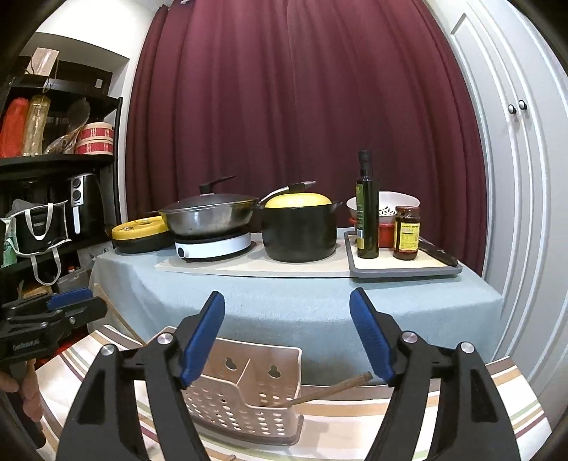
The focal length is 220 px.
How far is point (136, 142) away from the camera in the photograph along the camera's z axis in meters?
0.92

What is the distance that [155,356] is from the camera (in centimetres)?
6.6

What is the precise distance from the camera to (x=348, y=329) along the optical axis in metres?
0.39

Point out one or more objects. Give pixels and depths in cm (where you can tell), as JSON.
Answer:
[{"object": "holder", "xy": [248, 396]}, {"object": "chopstick", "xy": [334, 388], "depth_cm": 11.4}]

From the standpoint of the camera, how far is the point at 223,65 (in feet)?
2.74

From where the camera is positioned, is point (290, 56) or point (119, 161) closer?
point (290, 56)

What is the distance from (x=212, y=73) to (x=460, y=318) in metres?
1.39

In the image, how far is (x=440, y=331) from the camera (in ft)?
1.12

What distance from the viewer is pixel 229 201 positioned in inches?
22.54

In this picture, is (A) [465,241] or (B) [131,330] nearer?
(B) [131,330]

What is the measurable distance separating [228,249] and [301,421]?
481 millimetres

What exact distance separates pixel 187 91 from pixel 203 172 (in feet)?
1.57

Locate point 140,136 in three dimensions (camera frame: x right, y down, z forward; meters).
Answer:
(-0.819, -0.574, 0.915)

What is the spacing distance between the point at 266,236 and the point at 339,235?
313 mm

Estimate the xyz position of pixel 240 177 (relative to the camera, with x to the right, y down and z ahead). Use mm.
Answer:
(-214, -286, 973)

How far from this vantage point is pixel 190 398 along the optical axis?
20.0cm

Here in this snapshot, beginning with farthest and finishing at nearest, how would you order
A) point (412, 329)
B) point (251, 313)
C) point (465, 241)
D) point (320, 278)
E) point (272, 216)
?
1. point (465, 241)
2. point (272, 216)
3. point (320, 278)
4. point (251, 313)
5. point (412, 329)

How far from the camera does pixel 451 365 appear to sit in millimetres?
62
